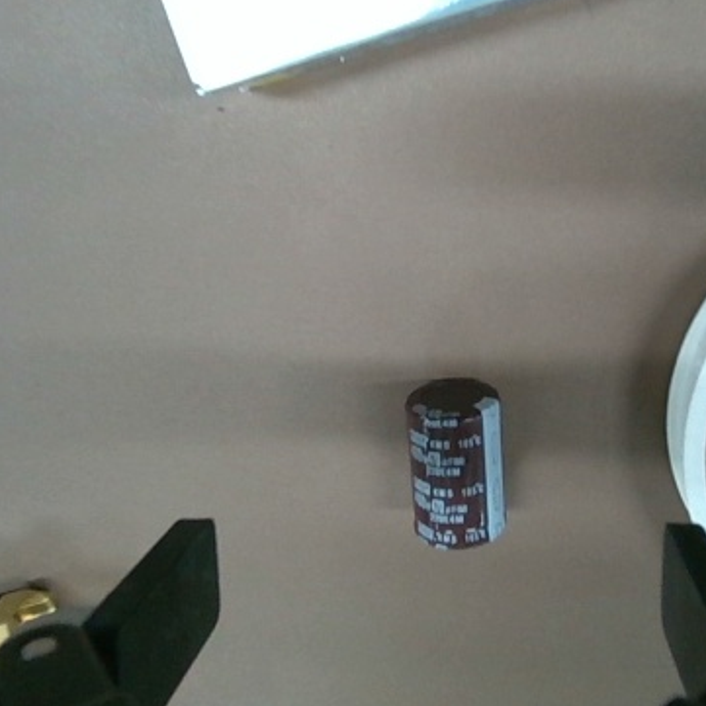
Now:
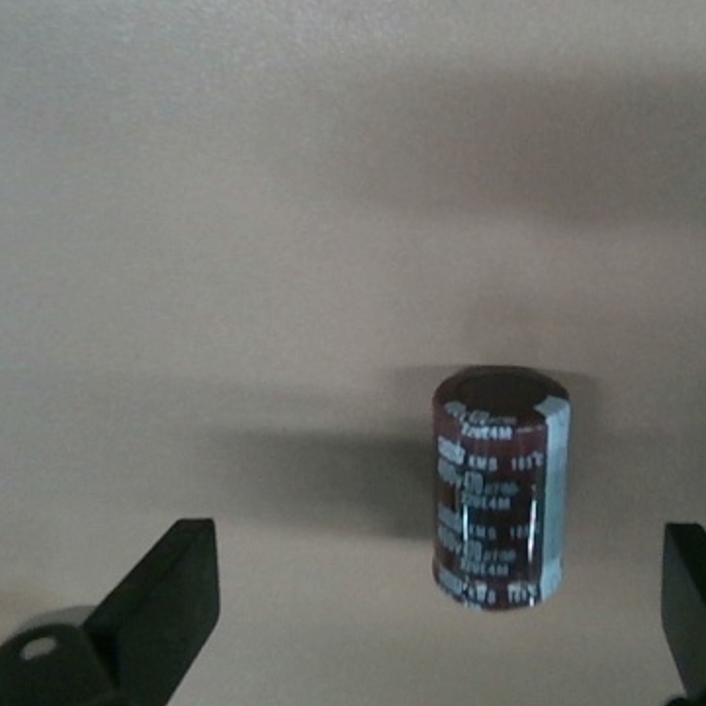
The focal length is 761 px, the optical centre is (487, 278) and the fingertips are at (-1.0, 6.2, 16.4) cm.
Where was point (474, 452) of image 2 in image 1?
[433, 437]
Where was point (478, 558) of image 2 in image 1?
[442, 511]
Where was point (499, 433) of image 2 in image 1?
[449, 423]
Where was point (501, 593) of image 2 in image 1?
[460, 536]
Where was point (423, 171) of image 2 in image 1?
[390, 245]
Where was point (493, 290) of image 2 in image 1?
[444, 325]
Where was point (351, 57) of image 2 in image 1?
[335, 172]
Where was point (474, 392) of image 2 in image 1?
[432, 397]
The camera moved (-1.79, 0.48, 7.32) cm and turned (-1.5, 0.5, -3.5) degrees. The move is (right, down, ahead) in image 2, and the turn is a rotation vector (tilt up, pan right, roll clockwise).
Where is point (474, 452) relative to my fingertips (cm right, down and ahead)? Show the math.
Same point in image 1: (433, 437)
Lens distortion: small
Corrected for the turn = (433, 437) rotated by (1.5, -0.5, 3.5) degrees = (418, 413)
Shift in x = 418 - 474 = -56 px
Pixels from centre = 418 - 487 = -69 px
Depth = (focal length * move right - pixels from centre * move ahead) / shift = (761 * (-1.79) - (-69) * 7.32) / (-56) = (-1362.19 - (-505.08)) / (-56) = -857.11 / (-56) = 15.3 cm
Right of the camera = (x - centre x) * depth / focal length = (474 - 487) * 15.3 / 761 = -0.3 cm
Down from the camera = (y - centre y) * depth / focal length = (452 - 278) * 15.3 / 761 = 3.5 cm
From the fingertips = (right, down, depth) - fingertips = (-0.3, 3.5, 15.3) - (-1.0, 6.2, 16.4) = (0.7, -2.7, -1.1) cm
Would closing now pinch that exact spot? no
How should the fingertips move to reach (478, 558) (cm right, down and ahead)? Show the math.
Same point in image 1: (442, 511)
Lens distortion: small
Corrected for the turn = (442, 511) rotated by (1.5, -0.5, 3.5) degrees = (422, 486)
Shift in y = 486 - 558 = -72 px
Pixels from centre = 486 - 278 = 208 px
Depth = (focal length * move down - pixels from centre * move ahead) / shift = (761 * 0.48 - 208 * 7.32) / (-72) = (365.28 - 1522.56) / (-72) = -1157.28 / (-72) = 16.1 cm
Right of the camera = (x - centre x) * depth / focal length = (478 - 487) * 16.1 / 761 = -0.2 cm
Down from the camera = (y - centre y) * depth / focal length = (558 - 278) * 16.1 / 761 = 5.9 cm
From the fingertips = (right, down, depth) - fingertips = (-0.2, 5.9, 16.1) - (-1.0, 6.2, 16.4) = (0.8, -0.3, -0.3) cm
Would closing now pinch that exact spot? yes
